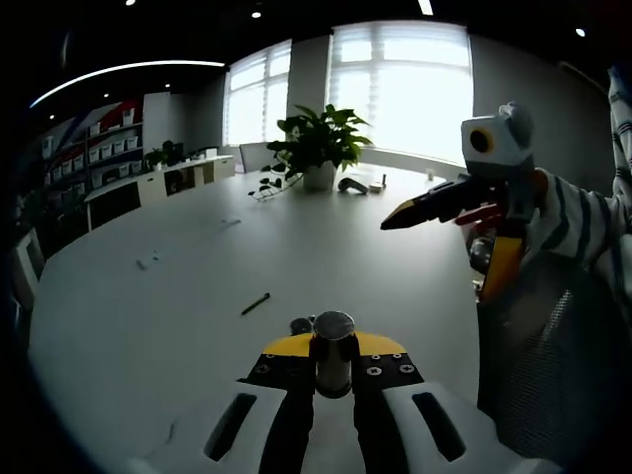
Work out how far the leafy potted plant at (315, 147) is from the camera's viewpoint. I need it in centimetres.
74.9 centimetres
Work out how far the spot at pixel (217, 280) is from the camera's viewpoint. I need it in centimetres.
32.2 centimetres
Work out how far the spot at pixel (419, 80) is from the camera's viewpoint. I need it in centimetres.
167.3 centimetres
